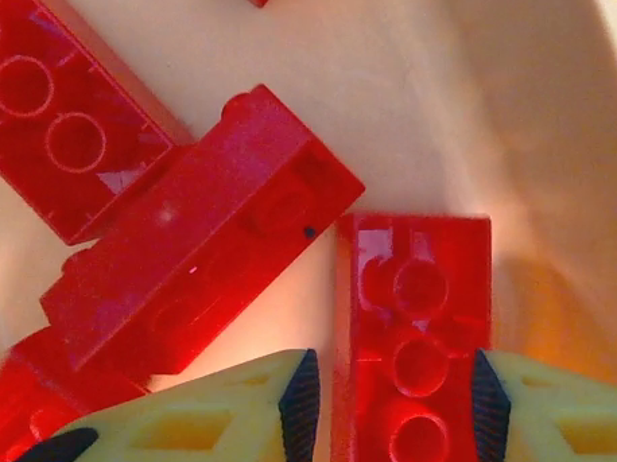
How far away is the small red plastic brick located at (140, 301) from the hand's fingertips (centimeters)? Roughly 5.0 cm.
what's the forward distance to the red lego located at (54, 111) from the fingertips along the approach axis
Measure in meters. 0.037 m forward.
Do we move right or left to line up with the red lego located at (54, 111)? Going by the photo, left.
